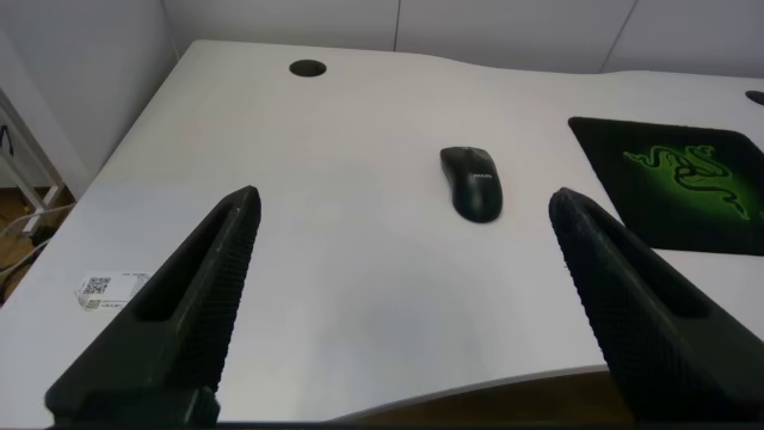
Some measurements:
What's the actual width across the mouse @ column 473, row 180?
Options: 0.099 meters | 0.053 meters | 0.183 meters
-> 0.053 meters
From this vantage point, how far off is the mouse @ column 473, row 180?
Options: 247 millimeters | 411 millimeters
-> 411 millimeters
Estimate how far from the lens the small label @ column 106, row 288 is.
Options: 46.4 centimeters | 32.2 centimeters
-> 32.2 centimeters
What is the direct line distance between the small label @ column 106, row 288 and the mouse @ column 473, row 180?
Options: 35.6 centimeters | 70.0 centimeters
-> 35.6 centimeters
